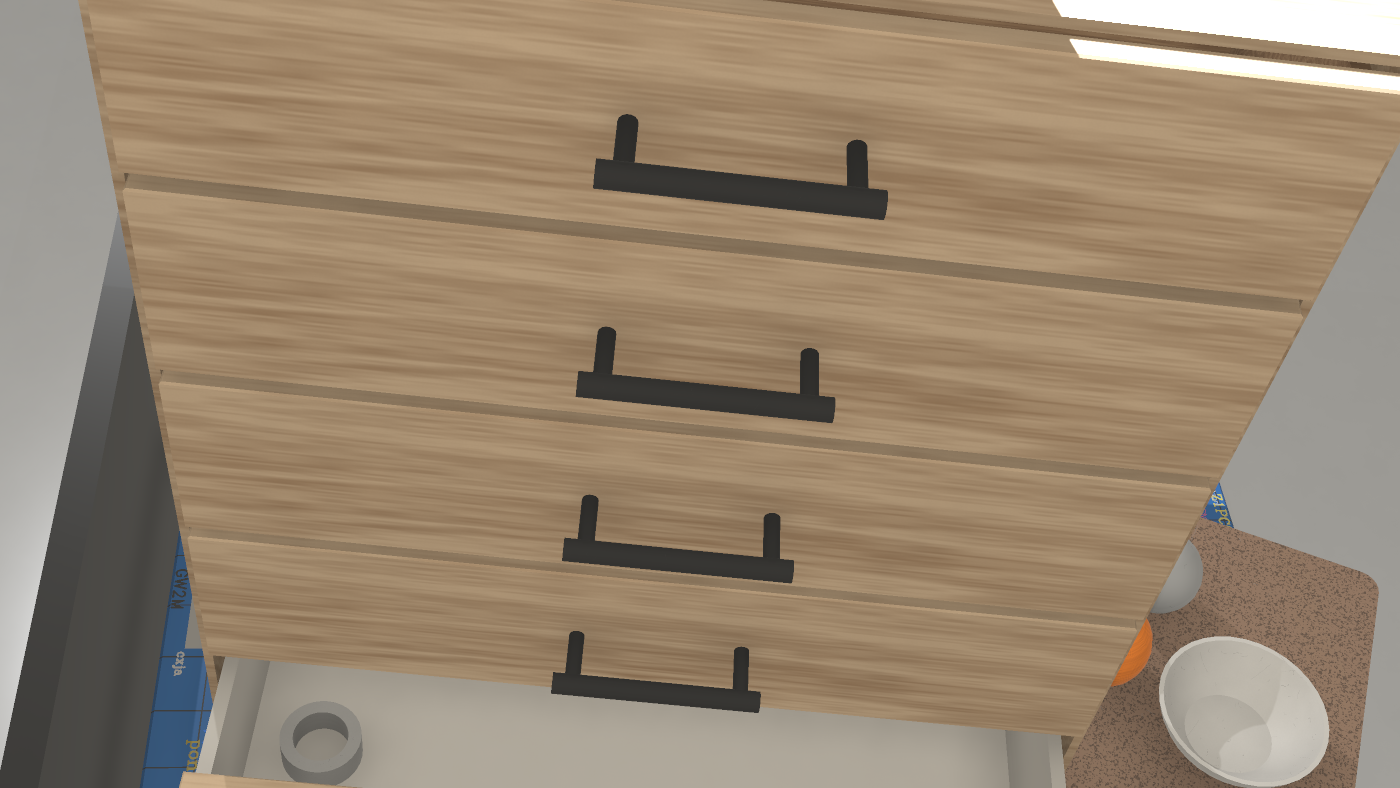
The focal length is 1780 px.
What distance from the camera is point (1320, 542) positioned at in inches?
82.59

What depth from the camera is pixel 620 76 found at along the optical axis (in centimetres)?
64.8

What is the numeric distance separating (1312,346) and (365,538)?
1.74 metres

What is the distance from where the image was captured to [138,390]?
1.13 meters

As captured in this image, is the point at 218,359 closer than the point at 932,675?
Yes

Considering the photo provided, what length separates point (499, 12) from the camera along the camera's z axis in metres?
0.63

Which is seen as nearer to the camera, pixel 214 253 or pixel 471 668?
pixel 214 253

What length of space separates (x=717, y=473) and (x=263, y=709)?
39.7cm

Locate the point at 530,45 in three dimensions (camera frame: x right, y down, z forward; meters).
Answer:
(-0.061, -0.125, 0.639)

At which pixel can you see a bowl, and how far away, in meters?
(1243, 712), 1.147 meters

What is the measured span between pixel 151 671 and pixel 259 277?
0.55 m

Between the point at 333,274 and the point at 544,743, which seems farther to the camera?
the point at 544,743

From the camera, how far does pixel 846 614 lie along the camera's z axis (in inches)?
35.51

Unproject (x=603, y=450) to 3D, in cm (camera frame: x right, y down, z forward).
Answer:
(-4.4, 2.6, 81.1)

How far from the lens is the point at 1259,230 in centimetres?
69.2

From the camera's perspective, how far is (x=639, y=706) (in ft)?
3.60

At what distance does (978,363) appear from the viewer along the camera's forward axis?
756mm

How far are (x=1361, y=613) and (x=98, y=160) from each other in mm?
1695
